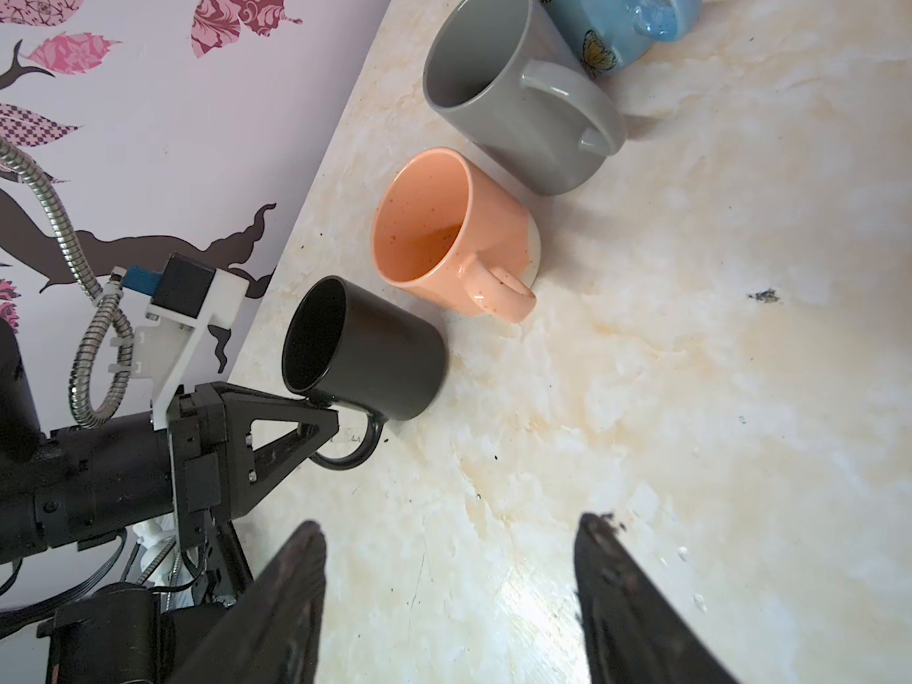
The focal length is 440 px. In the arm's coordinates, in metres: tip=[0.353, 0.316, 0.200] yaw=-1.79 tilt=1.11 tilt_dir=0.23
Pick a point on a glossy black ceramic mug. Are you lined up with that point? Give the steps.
Glossy black ceramic mug: pixel (365, 348)
Where the gripper would land, going straight down: (687, 532)
Gap right in the image ≈ -0.155 m
Gap up in the image ≈ 0.105 m
Image right, in the arm's axes = (cos(yaw), sin(yaw)) = (cos(-1.79), sin(-1.79)) = (-0.217, -0.976)
Image up, in the arm's axes = (-sin(yaw), cos(yaw)) = (0.976, -0.217)
Move = gap right · image right + gap up · image up = -0.155 · (-0.217, -0.976) + 0.105 · (0.976, -0.217) = (0.136, 0.128) m
New position = tip + move = (0.353, 0.316) + (0.136, 0.128) = (0.489, 0.444) m
Length of the move = √(0.136² + 0.128²) = 0.187 m
Lined up (within 0.02 m)? 0.187 ≥ 0.02, so no
